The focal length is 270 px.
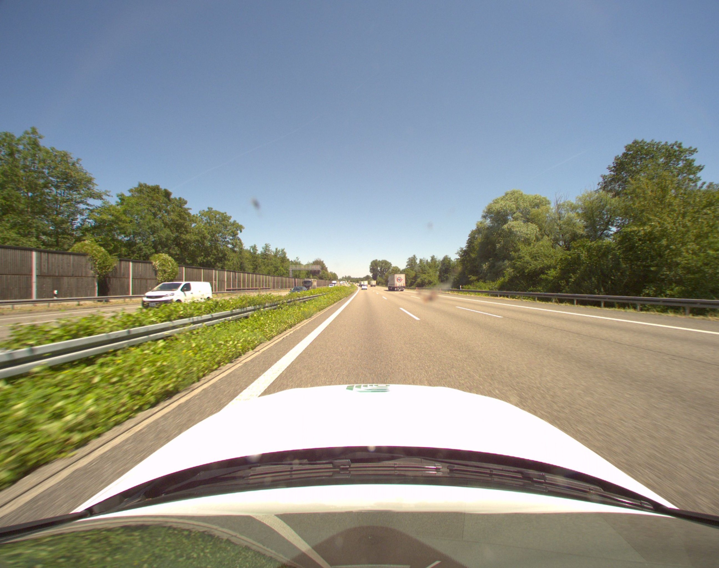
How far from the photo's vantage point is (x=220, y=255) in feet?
158

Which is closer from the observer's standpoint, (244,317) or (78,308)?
(244,317)

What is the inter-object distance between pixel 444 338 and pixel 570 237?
5025cm

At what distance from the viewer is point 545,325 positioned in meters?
9.26

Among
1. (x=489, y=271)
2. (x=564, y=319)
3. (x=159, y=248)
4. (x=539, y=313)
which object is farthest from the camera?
(x=489, y=271)

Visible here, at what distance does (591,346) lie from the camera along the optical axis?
6.14 meters

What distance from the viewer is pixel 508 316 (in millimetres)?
12013

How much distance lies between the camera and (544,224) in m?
47.8

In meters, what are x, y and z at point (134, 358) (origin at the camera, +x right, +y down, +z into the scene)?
(-3.48, 1.13, 4.07)

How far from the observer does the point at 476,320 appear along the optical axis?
10983 mm

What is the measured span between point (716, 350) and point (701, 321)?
235 inches

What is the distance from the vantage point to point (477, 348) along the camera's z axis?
6166mm

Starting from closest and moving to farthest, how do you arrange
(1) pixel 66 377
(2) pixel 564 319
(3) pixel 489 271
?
(1) pixel 66 377 → (2) pixel 564 319 → (3) pixel 489 271

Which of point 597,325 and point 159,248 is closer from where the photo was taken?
point 597,325

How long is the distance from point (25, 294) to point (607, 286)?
40200 millimetres

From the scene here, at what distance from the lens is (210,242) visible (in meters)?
44.8

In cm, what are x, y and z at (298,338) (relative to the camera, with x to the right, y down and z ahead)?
(-191, 160, 781)

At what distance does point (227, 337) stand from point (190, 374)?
2.44 metres

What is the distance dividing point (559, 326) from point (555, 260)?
19.2 metres

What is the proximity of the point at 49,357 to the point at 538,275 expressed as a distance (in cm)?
3177

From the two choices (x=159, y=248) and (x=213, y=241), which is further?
(x=213, y=241)

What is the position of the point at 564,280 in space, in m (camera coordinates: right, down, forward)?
(15.37, -0.15, 20.67)

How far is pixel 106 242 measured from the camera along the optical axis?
2770cm
